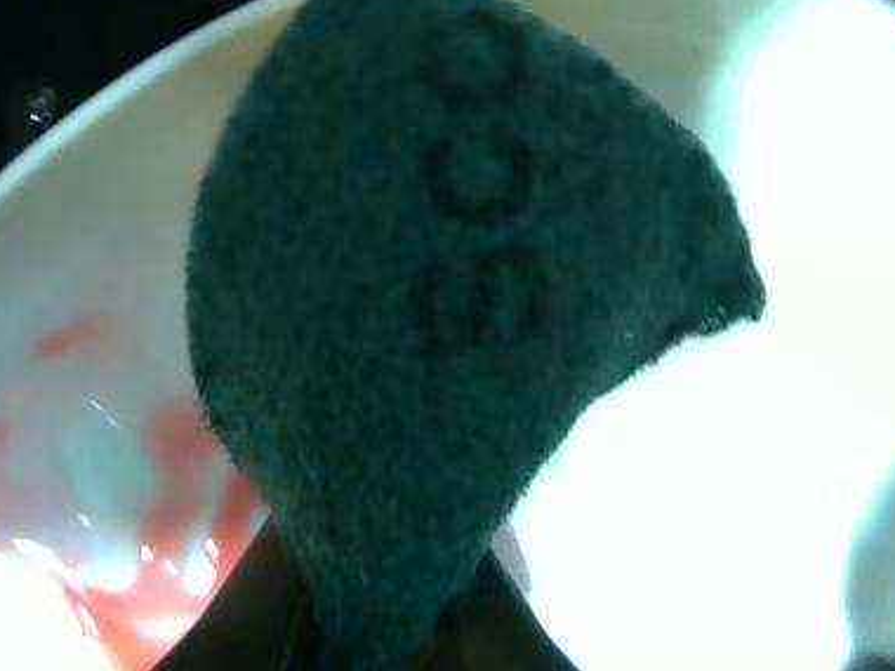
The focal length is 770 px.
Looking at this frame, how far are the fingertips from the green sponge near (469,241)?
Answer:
5 centimeters
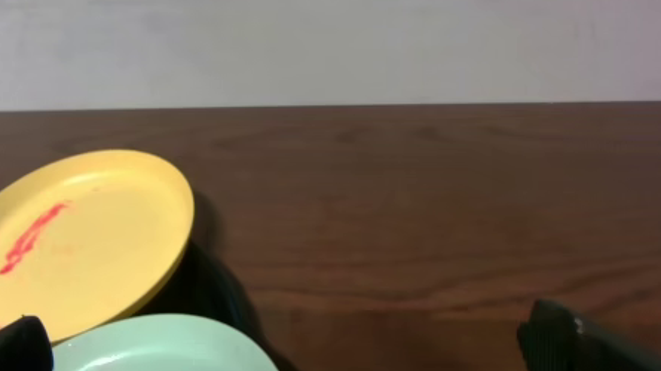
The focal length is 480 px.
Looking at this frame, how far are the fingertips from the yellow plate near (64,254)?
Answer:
30 centimeters
